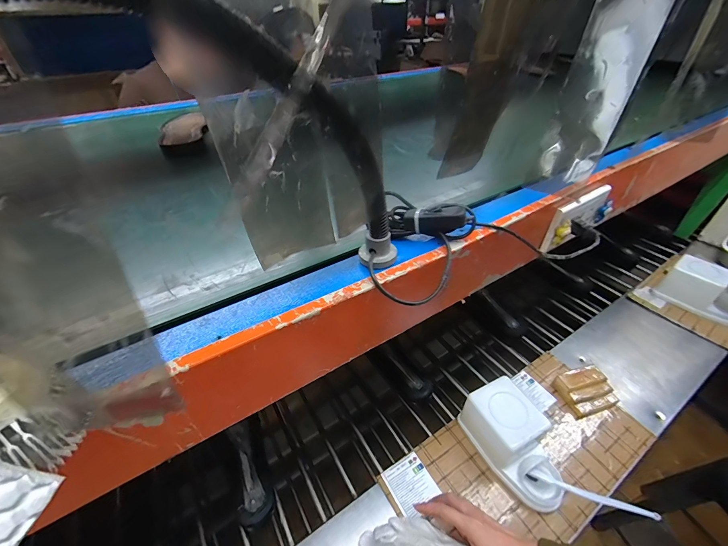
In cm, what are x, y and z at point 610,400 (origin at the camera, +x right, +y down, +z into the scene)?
(51.3, 26.7, 65.0)

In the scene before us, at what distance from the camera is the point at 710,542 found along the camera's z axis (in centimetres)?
102.4

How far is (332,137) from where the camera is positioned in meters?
0.19

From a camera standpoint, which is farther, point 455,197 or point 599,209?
point 599,209

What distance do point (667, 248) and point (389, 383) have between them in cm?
123.6

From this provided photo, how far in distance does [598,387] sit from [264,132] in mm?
808

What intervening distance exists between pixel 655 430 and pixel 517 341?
0.30m

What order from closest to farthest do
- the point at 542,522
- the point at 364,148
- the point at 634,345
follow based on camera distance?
the point at 364,148 → the point at 542,522 → the point at 634,345

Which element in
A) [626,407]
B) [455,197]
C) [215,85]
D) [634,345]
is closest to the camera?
[215,85]

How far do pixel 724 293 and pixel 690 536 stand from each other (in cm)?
89.6

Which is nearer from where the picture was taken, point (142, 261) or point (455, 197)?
point (142, 261)

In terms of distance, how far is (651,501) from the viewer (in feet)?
3.76

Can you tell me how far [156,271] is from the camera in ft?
0.98

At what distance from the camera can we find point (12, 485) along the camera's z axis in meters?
0.14

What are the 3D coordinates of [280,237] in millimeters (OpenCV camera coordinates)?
(-56, -24, 211)

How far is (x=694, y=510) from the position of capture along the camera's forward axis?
3.438 feet

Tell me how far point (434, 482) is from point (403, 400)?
19.9 centimetres

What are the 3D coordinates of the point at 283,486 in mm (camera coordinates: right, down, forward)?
(-211, 558, 814)

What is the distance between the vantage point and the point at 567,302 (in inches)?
40.77

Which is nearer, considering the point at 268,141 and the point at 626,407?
the point at 268,141

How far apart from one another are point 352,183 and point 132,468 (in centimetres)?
29.3

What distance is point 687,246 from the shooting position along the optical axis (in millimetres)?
1175

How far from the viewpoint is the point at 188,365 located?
0.715ft
